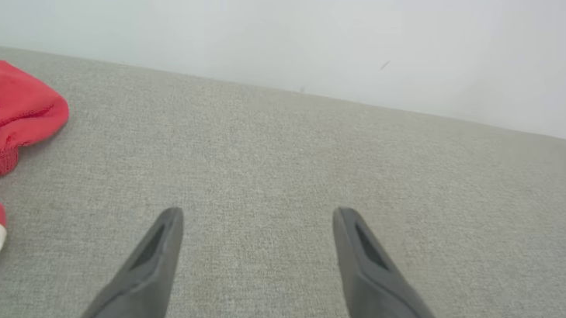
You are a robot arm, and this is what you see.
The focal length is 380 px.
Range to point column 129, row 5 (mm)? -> 474
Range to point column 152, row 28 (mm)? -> 498
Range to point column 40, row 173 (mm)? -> 216
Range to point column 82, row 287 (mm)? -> 171
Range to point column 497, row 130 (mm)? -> 508
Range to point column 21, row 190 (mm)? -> 203
